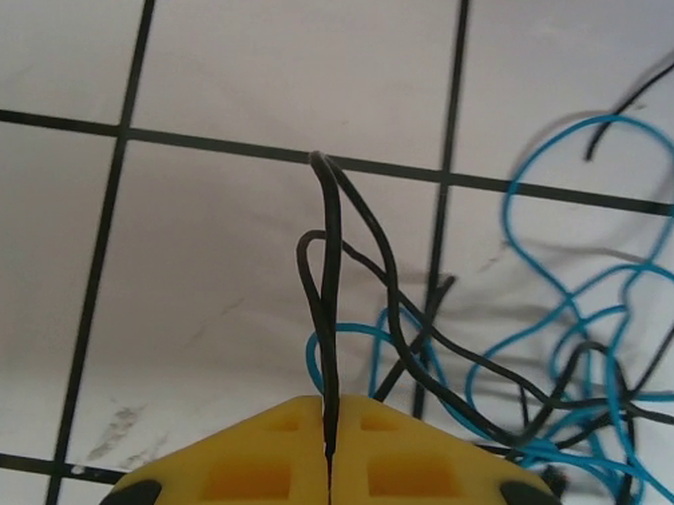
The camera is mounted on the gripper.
Q: how far away is pixel (582, 273) from the camera in this shot
In cm, please. No need to be exact.
A: About 16 cm.
Q: Depth estimate for pixel (38, 189), please. In cm, please. No need to be exact.
A: Roughly 16 cm.
Q: Distance of pixel (597, 449) from the lens, in cm? No need to be exact.
A: Approximately 16 cm.
